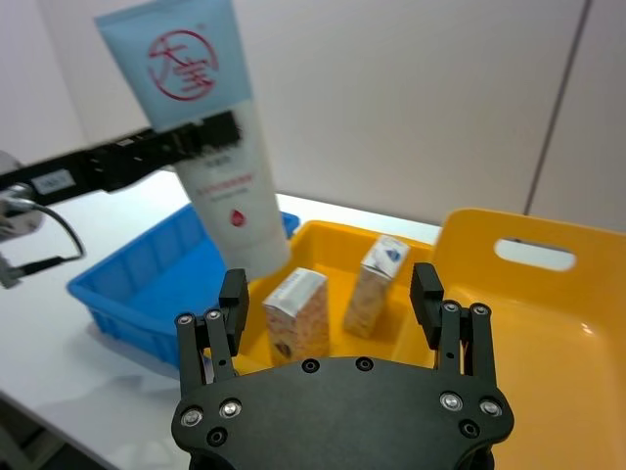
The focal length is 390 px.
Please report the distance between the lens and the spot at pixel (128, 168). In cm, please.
20.5 cm
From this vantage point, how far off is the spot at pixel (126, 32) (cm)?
18.6 cm
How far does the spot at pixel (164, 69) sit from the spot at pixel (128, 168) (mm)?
56 mm
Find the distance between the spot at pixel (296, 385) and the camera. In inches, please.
4.5 in
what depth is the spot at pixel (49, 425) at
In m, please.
0.371 m
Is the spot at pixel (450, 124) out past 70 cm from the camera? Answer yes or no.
no
